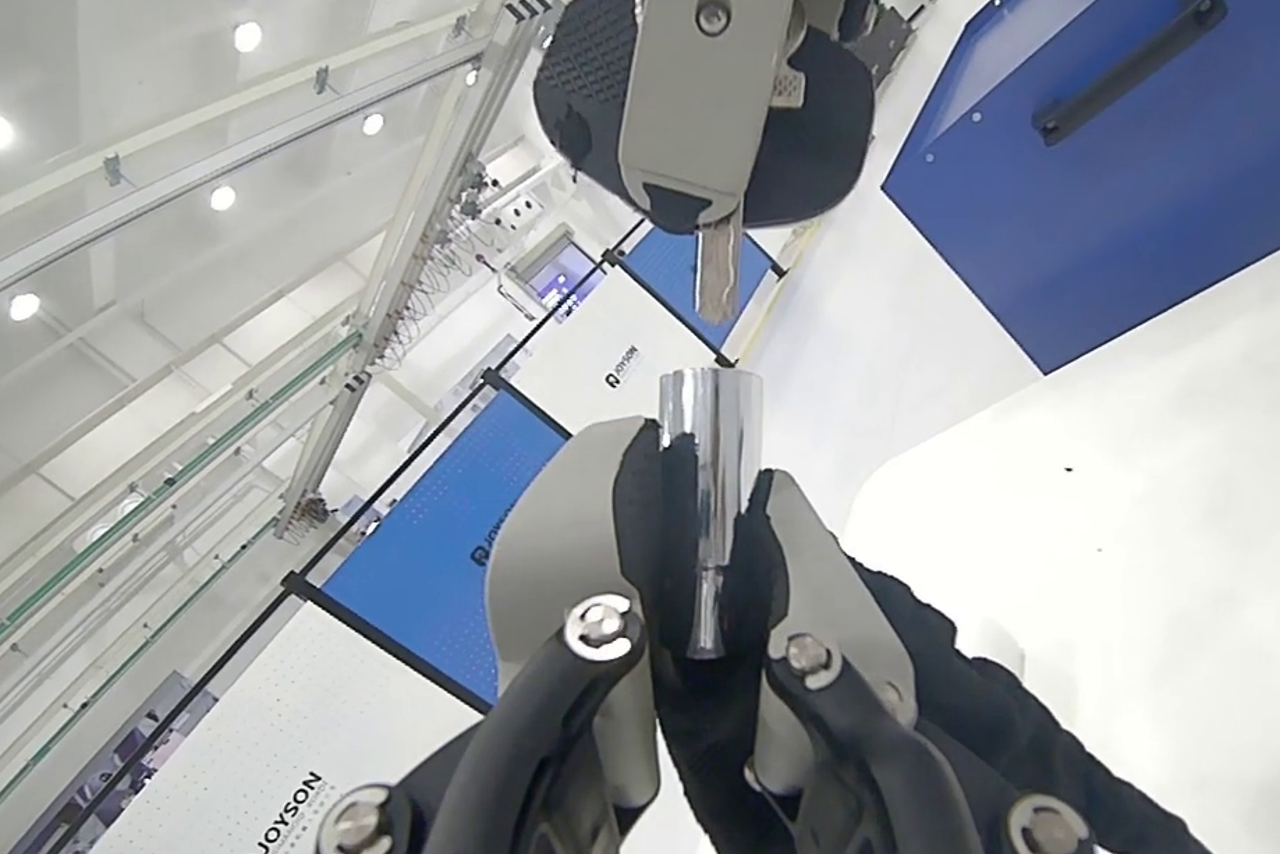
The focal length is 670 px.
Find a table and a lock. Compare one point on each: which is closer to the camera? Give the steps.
Table: pixel (1247, 576), depth ≈ 33.0 cm
Lock: pixel (704, 424), depth ≈ 11.7 cm
Depths: 11.7 < 33.0
Closer to the camera: lock
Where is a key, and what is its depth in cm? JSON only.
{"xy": [716, 277], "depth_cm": 12.3}
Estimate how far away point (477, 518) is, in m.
3.265
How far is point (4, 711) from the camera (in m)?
4.330
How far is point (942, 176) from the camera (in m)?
0.591
